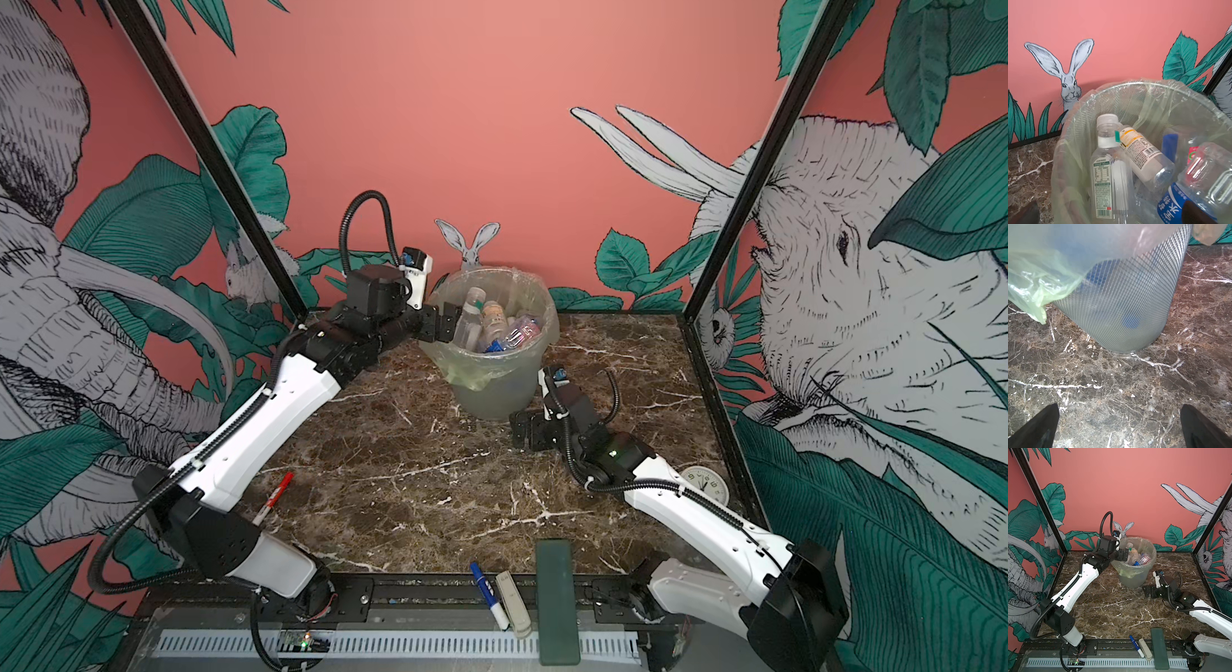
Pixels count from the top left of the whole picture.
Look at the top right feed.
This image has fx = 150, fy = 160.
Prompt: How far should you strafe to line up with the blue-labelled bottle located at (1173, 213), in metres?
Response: Right: 0.084 metres

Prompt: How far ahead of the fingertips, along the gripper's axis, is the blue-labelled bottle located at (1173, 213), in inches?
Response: 2.2 inches

